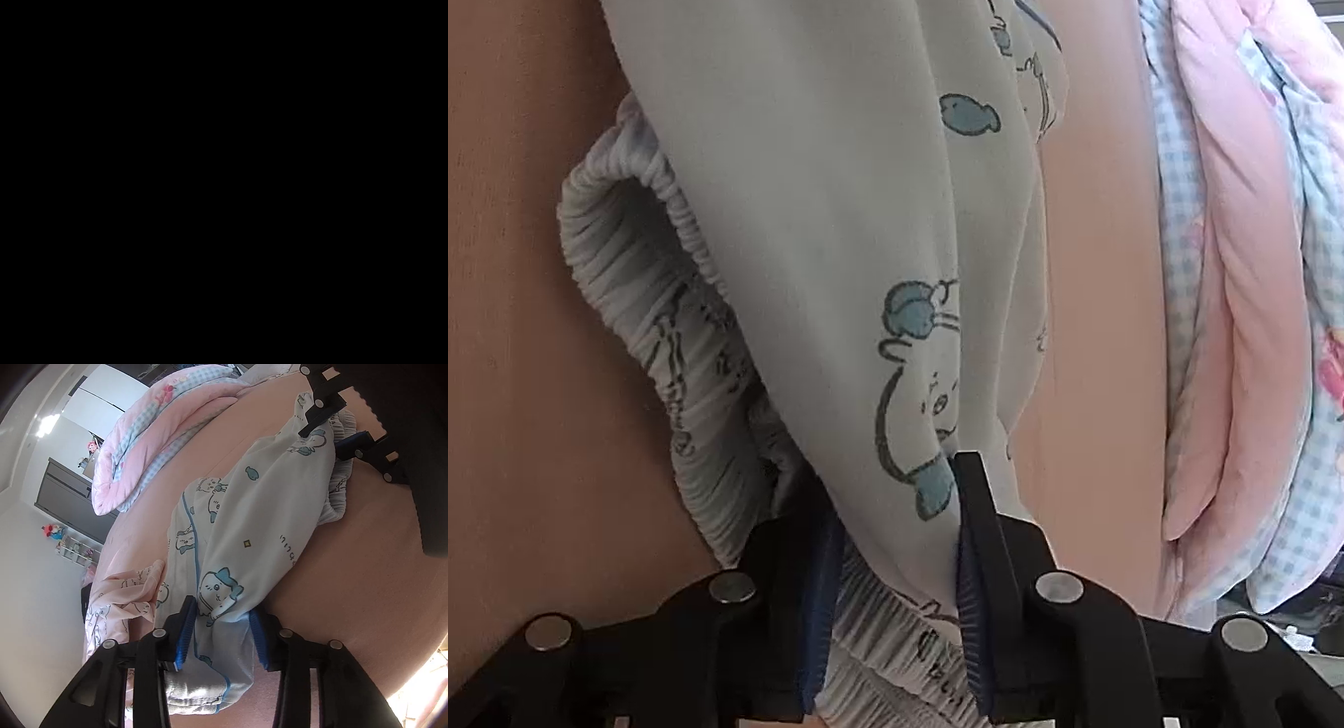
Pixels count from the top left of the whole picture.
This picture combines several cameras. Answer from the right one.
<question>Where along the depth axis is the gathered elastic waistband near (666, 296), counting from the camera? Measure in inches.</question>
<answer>3.1 in</answer>
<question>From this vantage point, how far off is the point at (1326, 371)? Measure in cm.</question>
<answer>65.8 cm</answer>
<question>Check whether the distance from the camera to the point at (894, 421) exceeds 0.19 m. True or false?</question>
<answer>false</answer>
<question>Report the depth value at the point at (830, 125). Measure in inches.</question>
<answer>3.1 in</answer>
